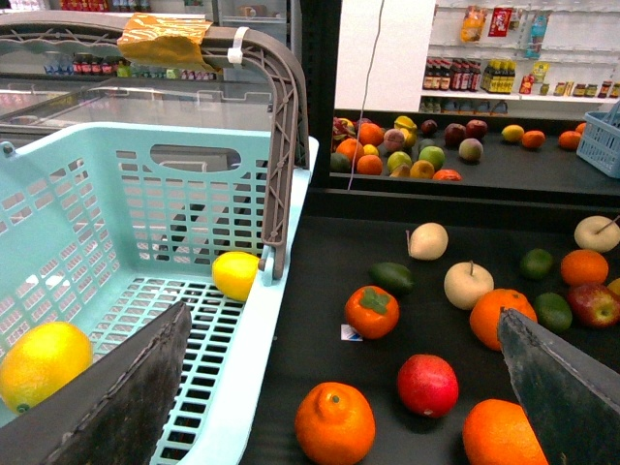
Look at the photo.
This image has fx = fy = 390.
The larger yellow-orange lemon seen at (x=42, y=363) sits 307 millimetres from the camera.
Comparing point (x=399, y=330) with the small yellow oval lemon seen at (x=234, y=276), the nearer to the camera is the small yellow oval lemon seen at (x=234, y=276).
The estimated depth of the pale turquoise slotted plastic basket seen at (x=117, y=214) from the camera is 473 millimetres.
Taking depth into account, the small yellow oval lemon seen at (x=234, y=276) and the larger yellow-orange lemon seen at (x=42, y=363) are 195 millimetres apart.
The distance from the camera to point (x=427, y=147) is 1286 millimetres.
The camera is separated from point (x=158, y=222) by 482 millimetres.
